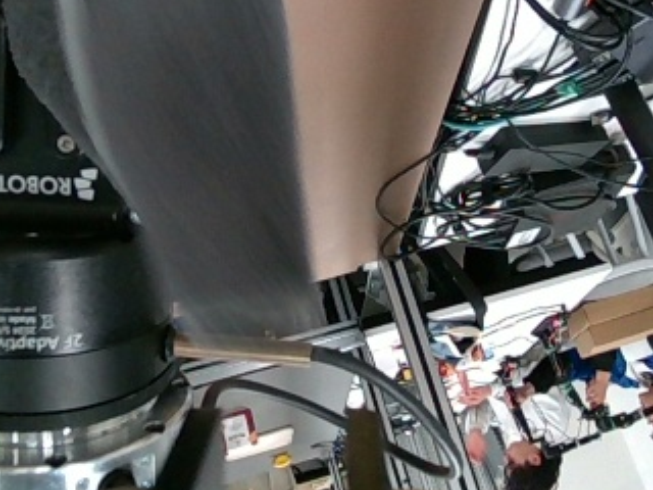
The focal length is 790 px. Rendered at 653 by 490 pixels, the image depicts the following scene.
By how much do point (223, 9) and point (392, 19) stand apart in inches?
24.68

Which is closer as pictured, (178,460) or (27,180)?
(178,460)

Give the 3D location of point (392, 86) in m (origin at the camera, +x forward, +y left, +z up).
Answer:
(0.892, -0.076, 0.182)

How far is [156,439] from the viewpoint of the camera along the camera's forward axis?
254 mm

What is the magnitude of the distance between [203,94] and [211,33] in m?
0.015

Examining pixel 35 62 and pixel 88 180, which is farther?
pixel 88 180

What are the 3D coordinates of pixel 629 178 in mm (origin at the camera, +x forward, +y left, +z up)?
(1242, -480, 106)

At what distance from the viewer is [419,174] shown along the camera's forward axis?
115.4 centimetres

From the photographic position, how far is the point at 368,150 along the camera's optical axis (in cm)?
102.7

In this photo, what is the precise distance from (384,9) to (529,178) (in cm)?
56.9

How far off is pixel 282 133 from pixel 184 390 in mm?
121

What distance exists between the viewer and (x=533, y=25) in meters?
0.858

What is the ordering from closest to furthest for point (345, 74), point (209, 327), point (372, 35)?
point (209, 327), point (372, 35), point (345, 74)

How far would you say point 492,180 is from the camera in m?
1.227

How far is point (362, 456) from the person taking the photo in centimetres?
14.5

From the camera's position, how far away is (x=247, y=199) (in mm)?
195

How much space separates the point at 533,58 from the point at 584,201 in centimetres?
43.5

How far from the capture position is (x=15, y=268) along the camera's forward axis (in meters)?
0.227

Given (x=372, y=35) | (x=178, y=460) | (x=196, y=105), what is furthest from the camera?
(x=372, y=35)

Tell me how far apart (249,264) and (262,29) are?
6.5 centimetres

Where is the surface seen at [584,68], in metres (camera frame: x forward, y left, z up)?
(0.924, -0.309, 0.211)

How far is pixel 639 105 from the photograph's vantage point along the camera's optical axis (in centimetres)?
96.4

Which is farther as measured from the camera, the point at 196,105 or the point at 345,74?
the point at 345,74
